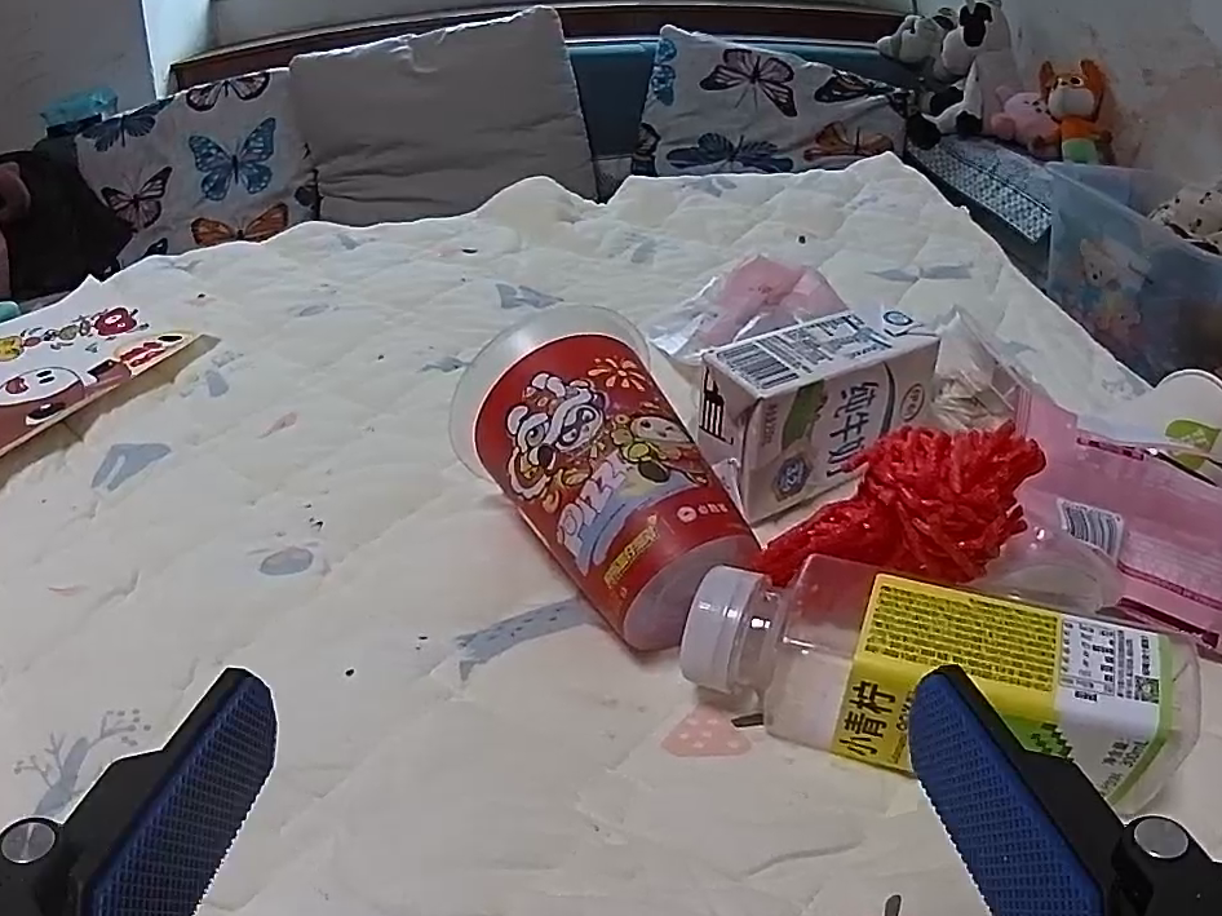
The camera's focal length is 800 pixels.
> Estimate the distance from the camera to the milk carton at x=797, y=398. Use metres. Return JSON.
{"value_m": 0.298}
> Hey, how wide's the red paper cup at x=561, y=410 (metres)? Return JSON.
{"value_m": 0.065}
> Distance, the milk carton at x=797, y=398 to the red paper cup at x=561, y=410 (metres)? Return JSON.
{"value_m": 0.092}
